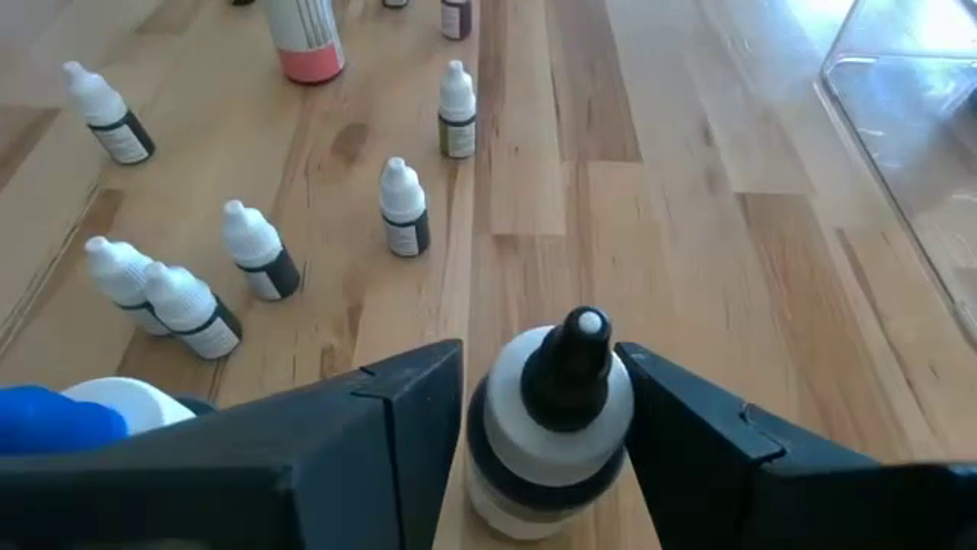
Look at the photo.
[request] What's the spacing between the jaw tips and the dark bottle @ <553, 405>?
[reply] Approximately 2.7 cm
